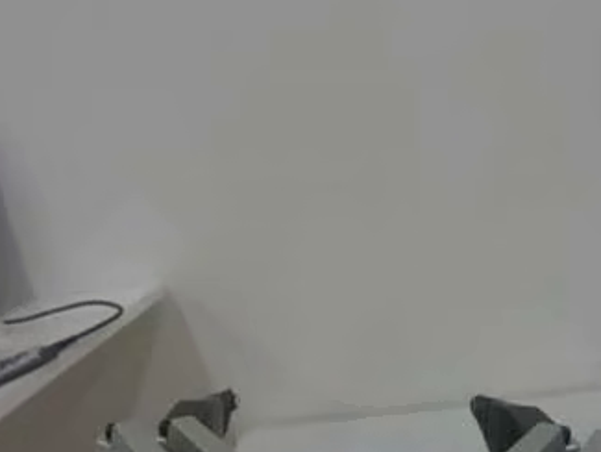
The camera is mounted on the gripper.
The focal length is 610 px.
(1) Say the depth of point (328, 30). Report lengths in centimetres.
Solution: 70.1
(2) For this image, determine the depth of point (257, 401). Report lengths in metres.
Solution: 0.778
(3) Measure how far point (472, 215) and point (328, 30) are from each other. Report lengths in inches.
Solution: 10.5
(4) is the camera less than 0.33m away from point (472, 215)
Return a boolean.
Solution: False
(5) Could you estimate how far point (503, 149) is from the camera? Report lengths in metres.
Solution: 0.673
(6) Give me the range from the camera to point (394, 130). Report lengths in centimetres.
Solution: 69.8
